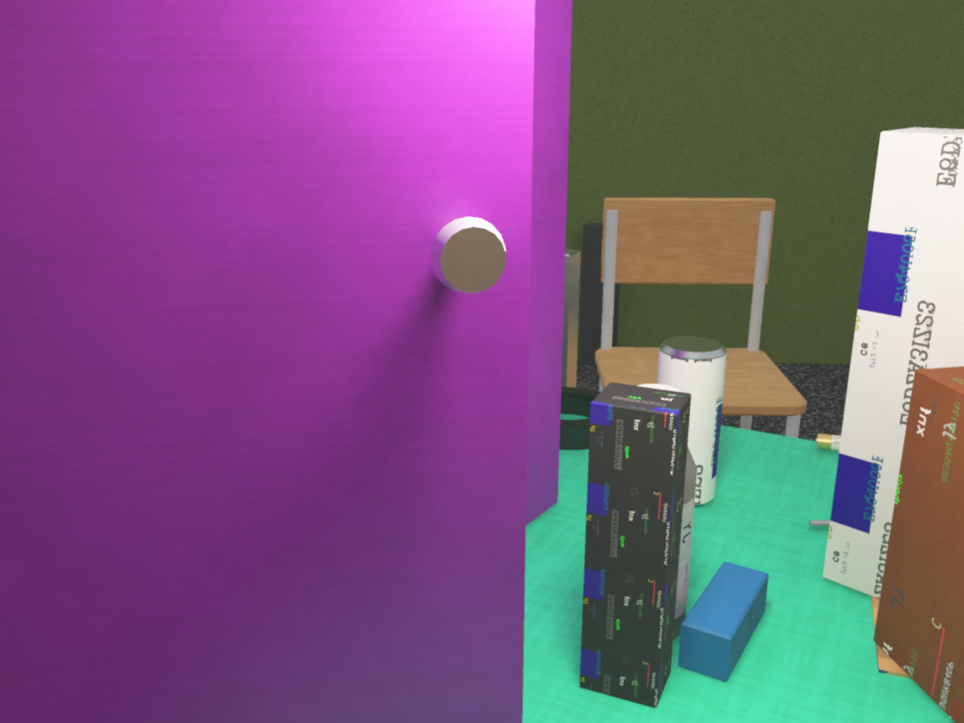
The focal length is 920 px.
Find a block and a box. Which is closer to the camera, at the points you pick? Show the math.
Block: pixel (723, 621), depth ≈ 54.7 cm
Box: pixel (632, 540), depth ≈ 49.5 cm
Compare the depths: 49.5 < 54.7
Answer: box
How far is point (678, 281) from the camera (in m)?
2.342
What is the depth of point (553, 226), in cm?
67.2
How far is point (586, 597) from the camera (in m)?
0.518
